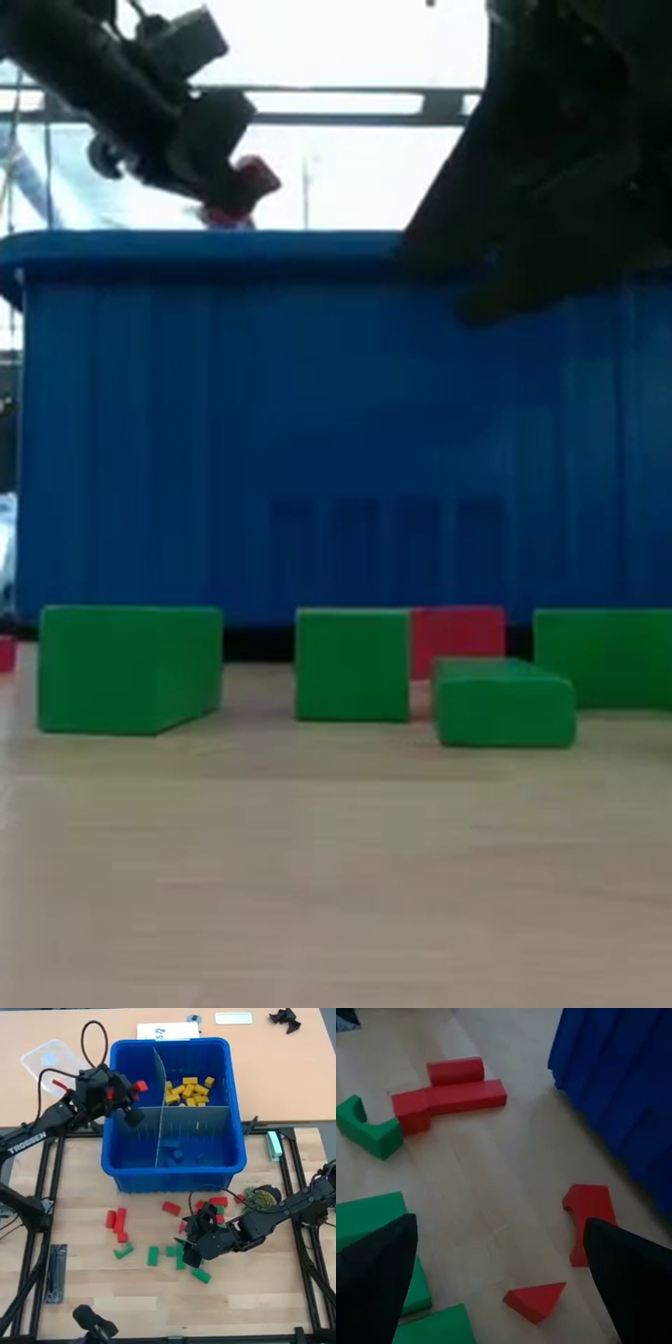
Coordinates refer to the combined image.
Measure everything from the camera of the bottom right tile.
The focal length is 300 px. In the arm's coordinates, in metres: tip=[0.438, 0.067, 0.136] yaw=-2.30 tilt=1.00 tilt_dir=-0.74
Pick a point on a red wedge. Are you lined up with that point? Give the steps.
Red wedge: at (538, 1299)
Spot straight below the gripper: (482, 1314)
Error right in the picture ≈ 0.036 m
Error up in the picture ≈ 0.004 m
Picture right, in the arm's axes = (cos(yaw), sin(yaw)) = (cos(-2.30), sin(-2.30)) = (-0.666, -0.746)
Picture up, in the arm's axes = (-sin(yaw), cos(yaw)) = (0.746, -0.666)
Move = error right × picture right + error up × picture up = 0.036 × (-0.666, -0.746) + 0.004 × (0.746, -0.666) = (-0.021, -0.030) m
New position = tip + move = (0.438, 0.067) + (-0.021, -0.030) = (0.417, 0.037) m
Length of the move = √((-0.021)² + (-0.030)²) = 0.037 m
Lined up (within 0.02 m)? 0.037 ≥ 0.02, so no
